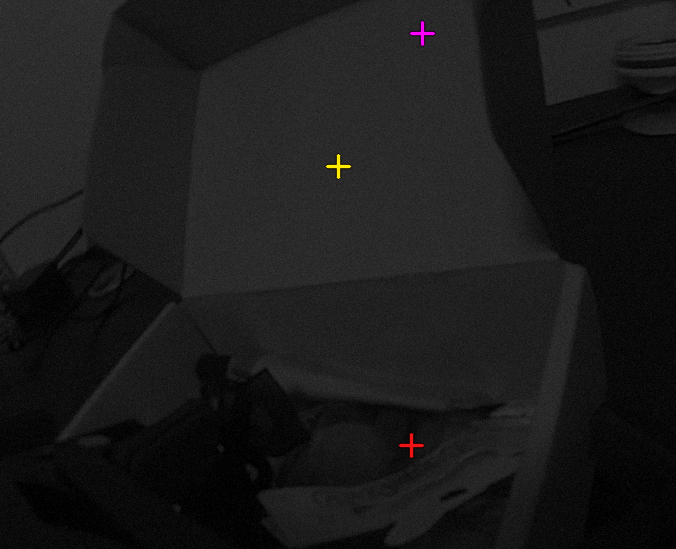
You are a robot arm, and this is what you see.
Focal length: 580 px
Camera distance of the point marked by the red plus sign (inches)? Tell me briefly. 7 in or so.
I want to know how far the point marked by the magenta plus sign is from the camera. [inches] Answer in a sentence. Its depth is about 7 in.
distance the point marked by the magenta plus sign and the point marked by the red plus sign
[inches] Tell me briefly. Estimated: 5 in.
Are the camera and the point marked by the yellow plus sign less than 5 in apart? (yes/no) No.
